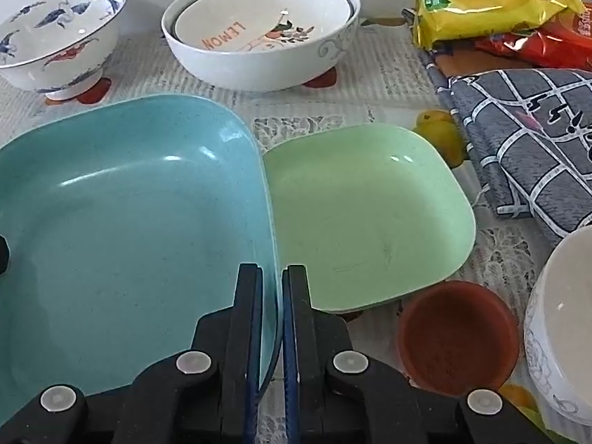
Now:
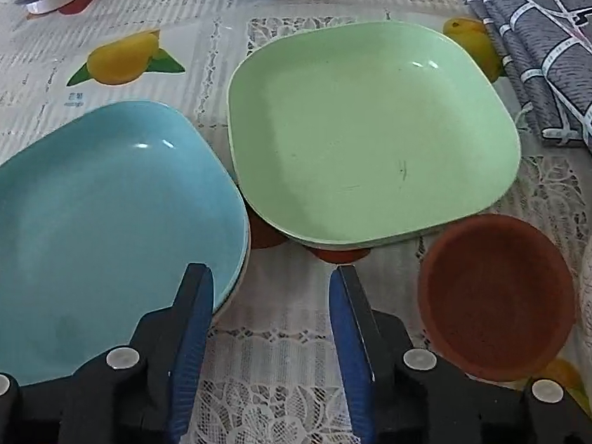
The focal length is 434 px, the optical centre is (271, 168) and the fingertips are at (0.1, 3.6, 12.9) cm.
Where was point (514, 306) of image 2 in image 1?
[474, 348]
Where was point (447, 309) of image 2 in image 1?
[421, 354]
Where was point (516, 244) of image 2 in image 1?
[473, 301]
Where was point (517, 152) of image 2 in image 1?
[473, 230]
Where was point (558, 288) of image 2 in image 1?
[508, 332]
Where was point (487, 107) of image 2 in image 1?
[450, 193]
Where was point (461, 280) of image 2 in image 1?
[430, 332]
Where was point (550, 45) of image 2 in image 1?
[503, 137]
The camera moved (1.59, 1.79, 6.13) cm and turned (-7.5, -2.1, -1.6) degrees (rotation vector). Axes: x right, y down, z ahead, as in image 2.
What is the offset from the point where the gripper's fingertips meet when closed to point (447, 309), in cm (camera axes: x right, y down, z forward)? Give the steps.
Match in image 1: (421, 354)
Lens distortion: too large to triangulate
Depth ≈ 16.5 cm
Right of the camera ≈ 7.4 cm
Down from the camera ≈ 5.9 cm
From the fingertips = (right, down, depth) - fingertips = (7.4, 5.9, 16.5) - (0.1, 3.6, 12.9) = (7.3, 2.3, 3.6) cm
Between the fingers? no
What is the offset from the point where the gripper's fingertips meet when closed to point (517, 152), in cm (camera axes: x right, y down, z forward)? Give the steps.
Match in image 1: (473, 230)
Lens distortion: too large to triangulate
Depth ≈ 18.3 cm
Right of the camera ≈ 11.7 cm
Down from the camera ≈ -0.7 cm
From the fingertips = (right, down, depth) - fingertips = (11.7, -0.7, 18.3) - (0.1, 3.6, 12.9) = (11.6, -4.3, 5.4) cm
Between the fingers? no
